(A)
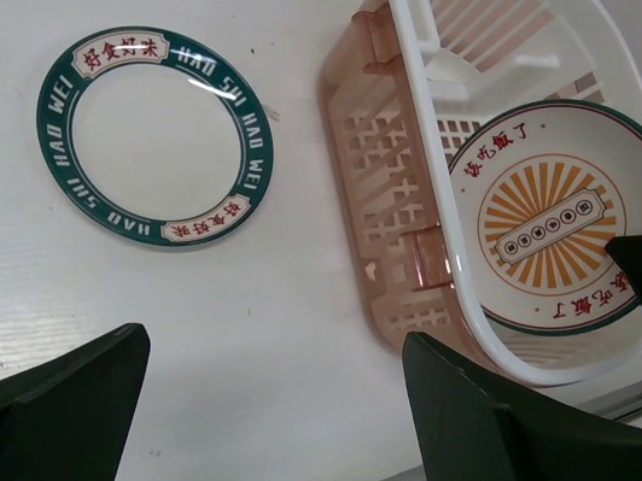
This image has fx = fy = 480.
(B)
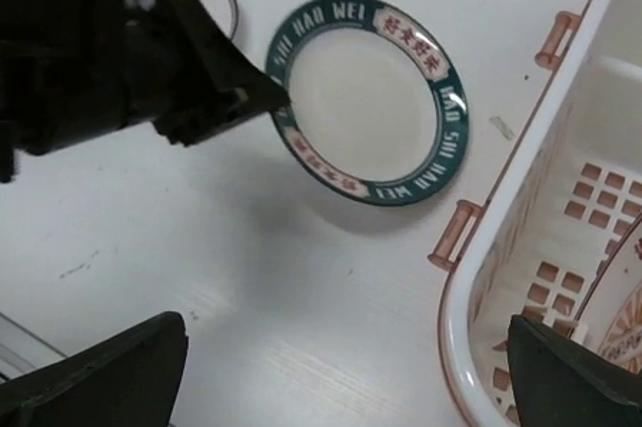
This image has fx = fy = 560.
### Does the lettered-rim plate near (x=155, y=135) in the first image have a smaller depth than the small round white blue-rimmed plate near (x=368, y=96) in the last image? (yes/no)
yes

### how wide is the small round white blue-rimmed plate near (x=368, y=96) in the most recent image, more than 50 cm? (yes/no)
no

